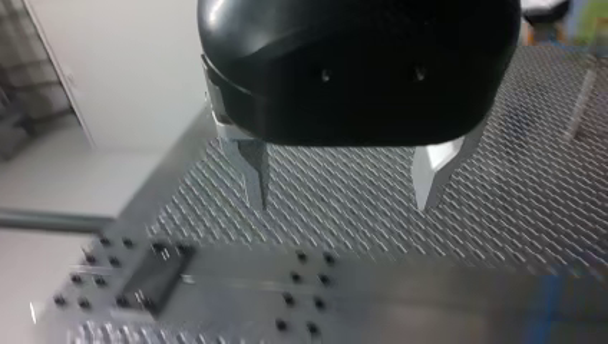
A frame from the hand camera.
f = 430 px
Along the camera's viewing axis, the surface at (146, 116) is 71.2 inches out.
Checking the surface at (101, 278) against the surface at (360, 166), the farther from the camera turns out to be the surface at (360, 166).
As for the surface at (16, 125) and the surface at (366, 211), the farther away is the surface at (16, 125).
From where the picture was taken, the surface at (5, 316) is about 54.9 inches away.
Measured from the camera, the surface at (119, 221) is 21.8 inches away.
